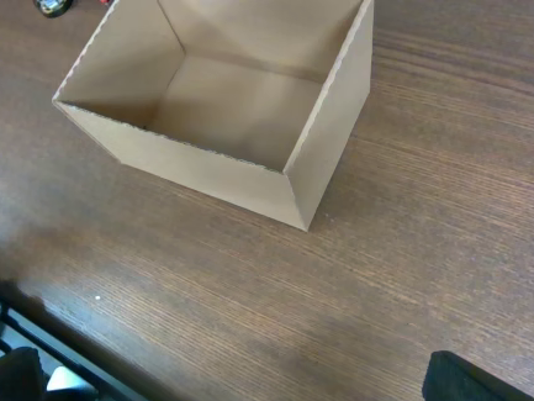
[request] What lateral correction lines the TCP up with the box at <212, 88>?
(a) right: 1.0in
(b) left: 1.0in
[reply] b
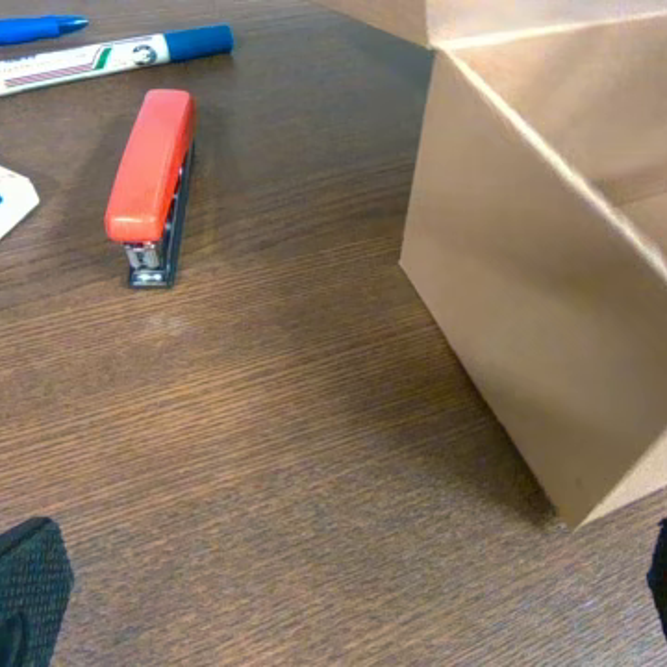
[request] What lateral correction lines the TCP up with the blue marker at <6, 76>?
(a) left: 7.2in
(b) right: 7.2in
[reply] a
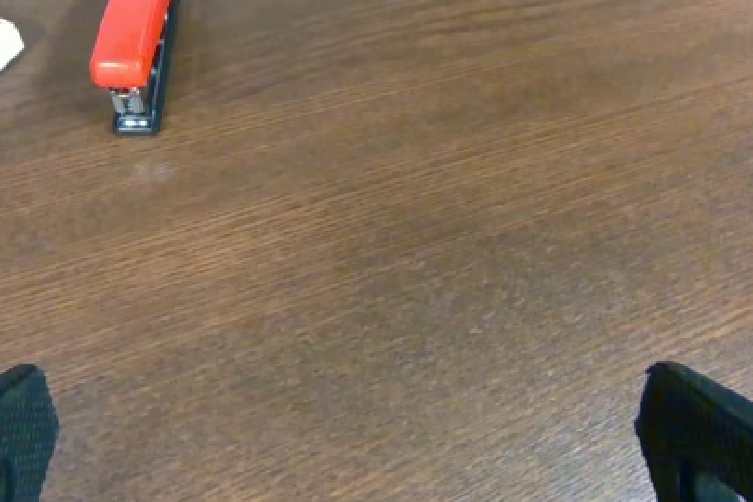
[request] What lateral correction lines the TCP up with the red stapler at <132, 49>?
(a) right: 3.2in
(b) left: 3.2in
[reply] b
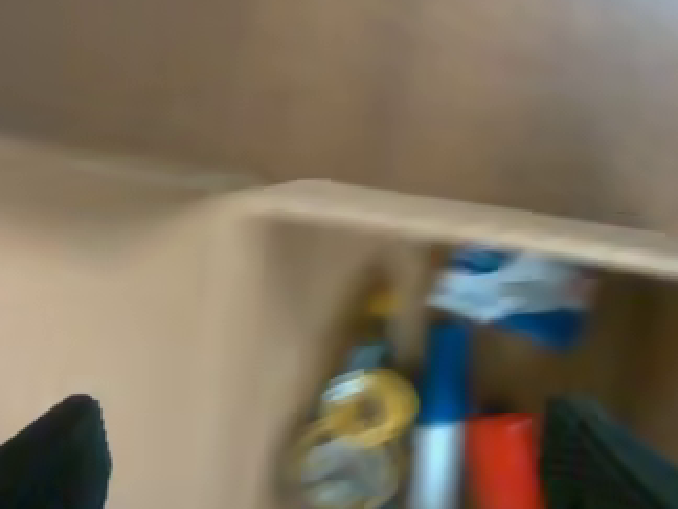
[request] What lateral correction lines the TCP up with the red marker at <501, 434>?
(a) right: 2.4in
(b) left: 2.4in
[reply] a
